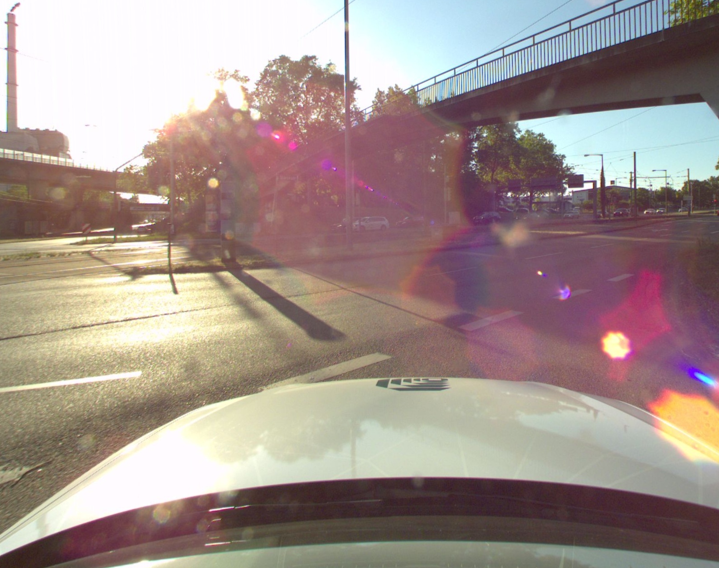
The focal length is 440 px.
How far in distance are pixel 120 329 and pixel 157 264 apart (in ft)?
28.8

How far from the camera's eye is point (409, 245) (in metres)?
18.5

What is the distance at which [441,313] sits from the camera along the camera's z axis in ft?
22.7

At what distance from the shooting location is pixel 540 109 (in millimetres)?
14758

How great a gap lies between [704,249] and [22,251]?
24207 mm

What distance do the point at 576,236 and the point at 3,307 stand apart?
998 inches

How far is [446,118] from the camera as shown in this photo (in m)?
20.0

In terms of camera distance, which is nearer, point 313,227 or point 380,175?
point 313,227

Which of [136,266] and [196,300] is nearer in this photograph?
[196,300]

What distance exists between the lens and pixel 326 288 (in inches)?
377

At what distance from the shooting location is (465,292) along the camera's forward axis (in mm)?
8664

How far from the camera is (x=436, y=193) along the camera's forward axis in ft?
223

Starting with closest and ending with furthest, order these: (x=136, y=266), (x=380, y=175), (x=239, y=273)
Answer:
(x=239, y=273), (x=136, y=266), (x=380, y=175)

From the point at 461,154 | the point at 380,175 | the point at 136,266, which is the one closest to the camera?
the point at 136,266

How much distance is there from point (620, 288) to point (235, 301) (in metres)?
7.71

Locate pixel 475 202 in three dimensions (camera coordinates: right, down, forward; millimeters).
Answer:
(20393, -13812, 73915)

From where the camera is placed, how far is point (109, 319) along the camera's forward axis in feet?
22.9

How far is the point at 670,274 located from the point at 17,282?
13.9 m

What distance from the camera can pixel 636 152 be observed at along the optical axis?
46125 millimetres

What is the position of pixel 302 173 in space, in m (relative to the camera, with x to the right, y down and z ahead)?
(-5.23, -10.35, 41.43)

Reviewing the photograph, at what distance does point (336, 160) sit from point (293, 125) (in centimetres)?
2103

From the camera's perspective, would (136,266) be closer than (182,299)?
No

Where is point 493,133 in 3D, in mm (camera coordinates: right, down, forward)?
(23721, -25966, 72563)
